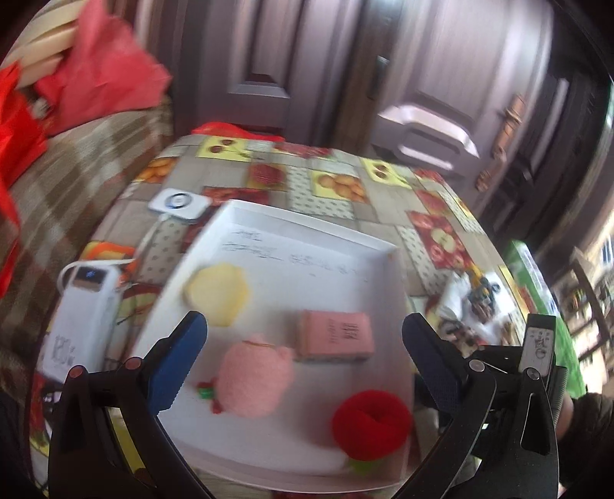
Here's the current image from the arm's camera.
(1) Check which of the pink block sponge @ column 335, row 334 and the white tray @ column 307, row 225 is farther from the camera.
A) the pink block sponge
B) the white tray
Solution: B
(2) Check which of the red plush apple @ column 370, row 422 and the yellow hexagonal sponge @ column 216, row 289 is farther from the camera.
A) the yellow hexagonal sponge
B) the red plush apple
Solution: A
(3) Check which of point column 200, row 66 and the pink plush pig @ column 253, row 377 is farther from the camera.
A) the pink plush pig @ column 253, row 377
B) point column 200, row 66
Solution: B
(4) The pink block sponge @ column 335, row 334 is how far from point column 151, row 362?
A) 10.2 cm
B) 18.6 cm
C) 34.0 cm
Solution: B
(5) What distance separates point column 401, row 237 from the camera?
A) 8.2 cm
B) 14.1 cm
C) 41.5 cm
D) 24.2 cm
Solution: C
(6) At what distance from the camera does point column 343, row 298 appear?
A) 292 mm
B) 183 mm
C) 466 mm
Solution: A
